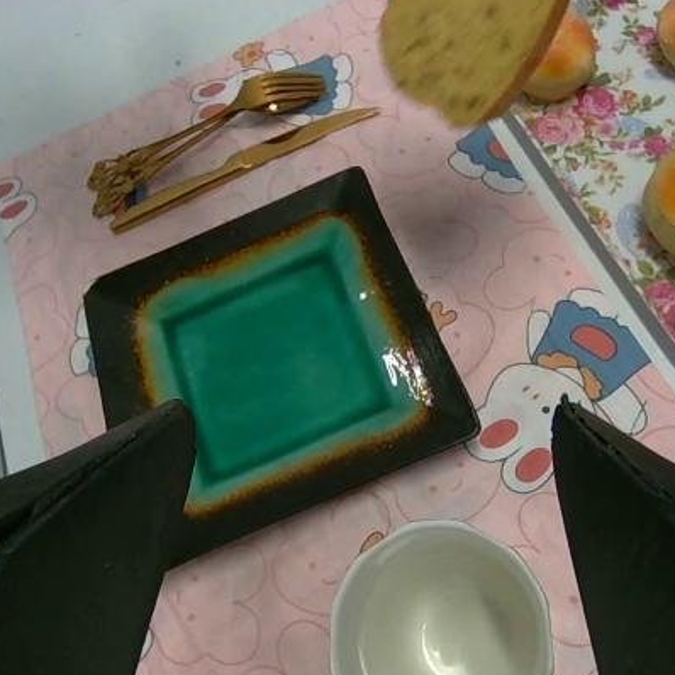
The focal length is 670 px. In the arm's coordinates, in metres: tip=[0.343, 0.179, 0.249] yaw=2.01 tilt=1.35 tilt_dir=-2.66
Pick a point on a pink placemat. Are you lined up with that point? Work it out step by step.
Pink placemat: at (236, 648)
Where the gripper would land, going straight down: (431, 525)
Error right in the picture ≈ -0.118 m
Error up in the picture ≈ -0.042 m
Picture right, in the arm's axes = (cos(yaw), sin(yaw)) = (cos(2.01), sin(2.01)) = (-0.425, 0.905)
Picture up, in the arm's axes = (-sin(yaw), cos(yaw)) = (-0.905, -0.425)
Move = error right × picture right + error up × picture up = -0.118 × (-0.425, 0.905) + (-0.042) × (-0.905, -0.425) = (0.088, -0.089) m
New position = tip + move = (0.343, 0.179) + (0.088, -0.089) = (0.431, 0.090) m
Length of the move = √(0.088² + (-0.089)²) = 0.125 m
Lined up (within 0.02 m)? 0.125 ≥ 0.02, so no
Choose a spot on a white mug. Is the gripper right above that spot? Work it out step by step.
White mug: at (443, 655)
Where the gripper would land, going straight down: (431, 525)
Error right in the picture ≈ 0.002 m
Error up in the picture ≈ -0.046 m
Picture right, in the arm's axes = (cos(yaw), sin(yaw)) = (cos(2.01), sin(2.01)) = (-0.425, 0.905)
Picture up, in the arm's axes = (-sin(yaw), cos(yaw)) = (-0.905, -0.425)
Move = error right × picture right + error up × picture up = 0.002 × (-0.425, 0.905) + (-0.046) × (-0.905, -0.425) = (0.041, 0.021) m
New position = tip + move = (0.343, 0.179) + (0.041, 0.021) = (0.384, 0.200) m
Length of the move = √(0.041² + 0.021²) = 0.046 m
Lined up (within 0.02 m)? 0.046 ≥ 0.02, so no
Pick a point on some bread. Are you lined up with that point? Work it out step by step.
Bread: at (470, 27)
Where the gripper would land, going straight down: (431, 525)
Error right in the picture ≈ 0.025 m
Error up in the picture ≈ 0.205 m
Picture right, in the arm's axes = (cos(yaw), sin(yaw)) = (cos(2.01), sin(2.01)) = (-0.425, 0.905)
Picture up, in the arm's axes = (-sin(yaw), cos(yaw)) = (-0.905, -0.425)
Move = error right × picture right + error up × picture up = 0.025 × (-0.425, 0.905) + 0.205 × (-0.905, -0.425) = (-0.196, -0.064) m
New position = tip + move = (0.343, 0.179) + (-0.196, -0.064) = (0.147, 0.115) m
Length of the move = √((-0.196)² + (-0.064)²) = 0.206 m
Lined up (within 0.02 m)? 0.206 ≥ 0.02, so no
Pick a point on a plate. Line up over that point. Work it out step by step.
Plate: at (285, 321)
Where the gripper would land, going straight down: (431, 525)
Error right in the picture ≈ -0.102 m
Error up in the picture ≈ 0.149 m
Picture right, in the arm's axes = (cos(yaw), sin(yaw)) = (cos(2.01), sin(2.01)) = (-0.425, 0.905)
Picture up, in the arm's axes = (-sin(yaw), cos(yaw)) = (-0.905, -0.425)
Move = error right × picture right + error up × picture up = -0.102 × (-0.425, 0.905) + 0.149 × (-0.905, -0.425) = (-0.091, -0.156) m
New position = tip + move = (0.343, 0.179) + (-0.091, -0.156) = (0.252, 0.023) m
Length of the move = √((-0.091)² + (-0.156)²) = 0.181 m
Lined up to begin with (within 0.02 m)? 0.181 ≥ 0.02, so no
